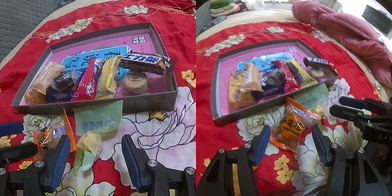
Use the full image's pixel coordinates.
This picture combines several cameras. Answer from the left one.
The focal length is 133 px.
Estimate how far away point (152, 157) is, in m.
0.133
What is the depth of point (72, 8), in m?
0.706
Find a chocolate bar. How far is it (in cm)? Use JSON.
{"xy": [144, 62], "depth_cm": 16.0}
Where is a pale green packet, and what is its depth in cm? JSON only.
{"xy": [96, 123], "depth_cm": 17.1}
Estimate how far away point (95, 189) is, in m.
0.130
